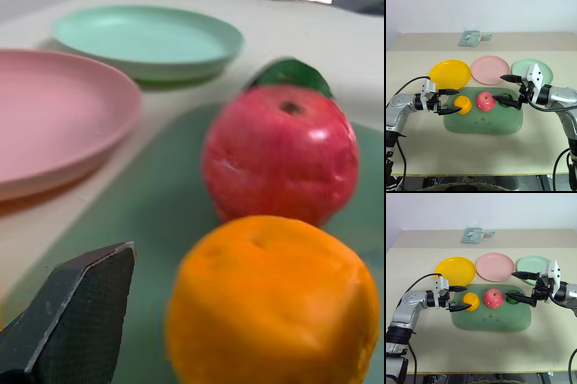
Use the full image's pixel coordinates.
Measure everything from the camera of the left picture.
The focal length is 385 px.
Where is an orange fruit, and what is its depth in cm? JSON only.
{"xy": [271, 323], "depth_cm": 9.3}
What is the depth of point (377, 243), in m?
0.205
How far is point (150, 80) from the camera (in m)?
0.333
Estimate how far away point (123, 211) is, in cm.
20.8
